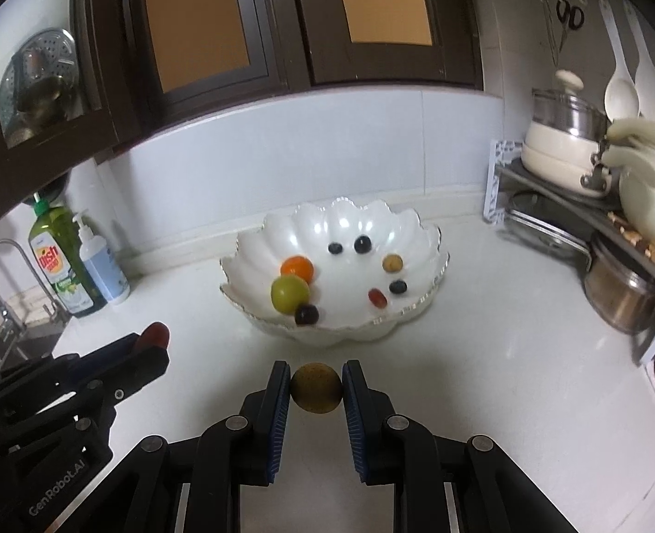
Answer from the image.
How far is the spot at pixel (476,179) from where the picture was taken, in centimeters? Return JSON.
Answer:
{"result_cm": 50.5}
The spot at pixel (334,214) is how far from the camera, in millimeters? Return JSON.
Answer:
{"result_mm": 465}
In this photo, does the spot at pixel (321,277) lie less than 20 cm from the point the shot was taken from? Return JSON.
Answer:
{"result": false}
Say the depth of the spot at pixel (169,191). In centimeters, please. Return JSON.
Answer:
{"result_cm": 43.9}
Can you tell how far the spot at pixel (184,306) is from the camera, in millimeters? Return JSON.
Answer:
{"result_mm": 401}
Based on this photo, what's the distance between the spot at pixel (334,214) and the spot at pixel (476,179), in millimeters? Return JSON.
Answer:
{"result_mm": 309}
